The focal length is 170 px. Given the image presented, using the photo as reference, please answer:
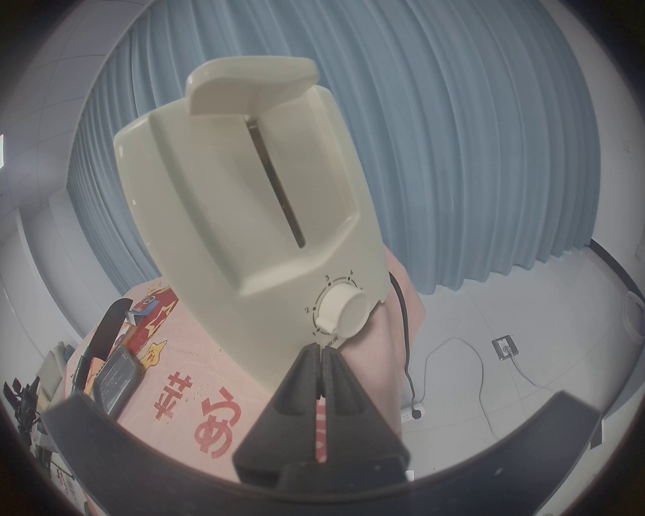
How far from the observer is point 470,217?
705mm

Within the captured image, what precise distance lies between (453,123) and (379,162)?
14.56 inches

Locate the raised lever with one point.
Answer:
[252, 81]

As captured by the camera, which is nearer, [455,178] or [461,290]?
[455,178]

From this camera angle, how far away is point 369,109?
0.55 metres

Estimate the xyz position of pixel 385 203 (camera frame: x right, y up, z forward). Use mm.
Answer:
(288, 248, 744)

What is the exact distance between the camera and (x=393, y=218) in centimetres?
79.5

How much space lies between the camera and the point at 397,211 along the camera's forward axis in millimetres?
785

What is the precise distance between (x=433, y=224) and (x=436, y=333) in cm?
57.5

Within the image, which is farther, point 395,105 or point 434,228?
point 434,228

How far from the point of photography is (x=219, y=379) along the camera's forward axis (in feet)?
0.38

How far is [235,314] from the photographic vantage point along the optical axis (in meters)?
0.07

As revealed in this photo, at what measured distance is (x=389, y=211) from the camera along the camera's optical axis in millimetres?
767

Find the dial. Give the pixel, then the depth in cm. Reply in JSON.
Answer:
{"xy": [342, 309], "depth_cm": 8.0}

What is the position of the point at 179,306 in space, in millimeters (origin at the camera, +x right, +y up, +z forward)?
(-260, -89, 259)

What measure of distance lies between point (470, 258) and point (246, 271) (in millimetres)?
1188

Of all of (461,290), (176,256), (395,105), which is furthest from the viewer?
(461,290)

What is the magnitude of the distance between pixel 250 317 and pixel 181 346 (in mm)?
192

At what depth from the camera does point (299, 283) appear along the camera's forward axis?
78 mm
